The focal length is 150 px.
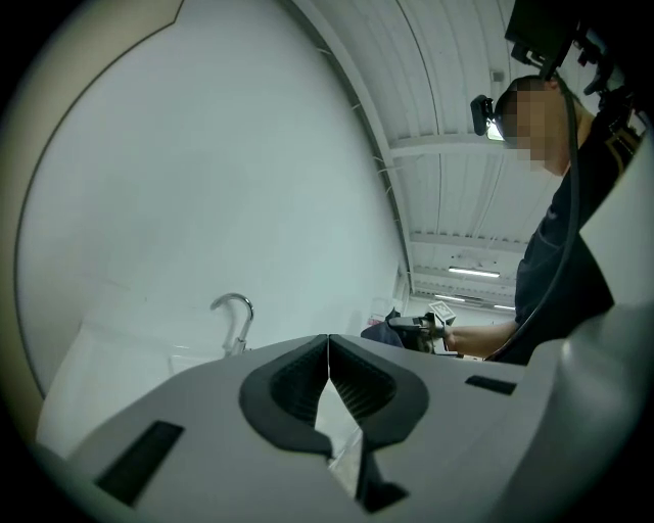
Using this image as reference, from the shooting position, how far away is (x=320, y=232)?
0.89 m

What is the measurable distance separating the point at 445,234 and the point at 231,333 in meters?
3.37

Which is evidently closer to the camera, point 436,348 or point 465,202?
point 436,348

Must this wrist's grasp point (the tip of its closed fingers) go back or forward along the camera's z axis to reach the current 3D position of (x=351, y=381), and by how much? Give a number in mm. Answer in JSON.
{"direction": "back", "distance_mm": 29}

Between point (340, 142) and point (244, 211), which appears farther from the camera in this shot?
point (340, 142)

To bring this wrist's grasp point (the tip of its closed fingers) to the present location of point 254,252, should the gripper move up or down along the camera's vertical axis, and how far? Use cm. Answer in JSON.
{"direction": "up", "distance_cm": 7.9}

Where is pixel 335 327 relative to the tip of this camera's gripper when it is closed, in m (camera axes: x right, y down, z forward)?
(0.058, 0.476, 1.022)

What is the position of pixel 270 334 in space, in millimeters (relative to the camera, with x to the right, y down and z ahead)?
(-271, 361, 669)

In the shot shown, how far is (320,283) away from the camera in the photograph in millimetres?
933

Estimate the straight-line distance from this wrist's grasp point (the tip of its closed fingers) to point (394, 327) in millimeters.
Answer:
310

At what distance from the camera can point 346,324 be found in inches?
50.33

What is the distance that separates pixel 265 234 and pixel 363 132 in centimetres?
148.5

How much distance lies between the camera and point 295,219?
2.407ft

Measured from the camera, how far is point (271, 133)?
0.54m

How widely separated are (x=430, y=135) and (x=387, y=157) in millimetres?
516

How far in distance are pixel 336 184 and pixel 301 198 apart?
0.36 meters

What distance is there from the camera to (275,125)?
0.55 metres

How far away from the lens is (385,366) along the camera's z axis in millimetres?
64

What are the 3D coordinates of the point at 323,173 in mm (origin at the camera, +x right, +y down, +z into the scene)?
(-22, -520, 860)

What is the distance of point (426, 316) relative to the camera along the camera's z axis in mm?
355

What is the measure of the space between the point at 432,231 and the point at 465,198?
963 mm

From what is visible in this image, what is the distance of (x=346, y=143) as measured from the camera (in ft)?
3.44

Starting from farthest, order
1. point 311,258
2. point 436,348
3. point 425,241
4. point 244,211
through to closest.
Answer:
point 425,241, point 311,258, point 244,211, point 436,348

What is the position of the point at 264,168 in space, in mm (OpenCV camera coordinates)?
(-259, -376, 556)

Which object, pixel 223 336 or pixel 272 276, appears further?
pixel 272 276

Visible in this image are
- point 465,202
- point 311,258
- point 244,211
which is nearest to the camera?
point 244,211

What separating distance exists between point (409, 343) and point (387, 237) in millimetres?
1864
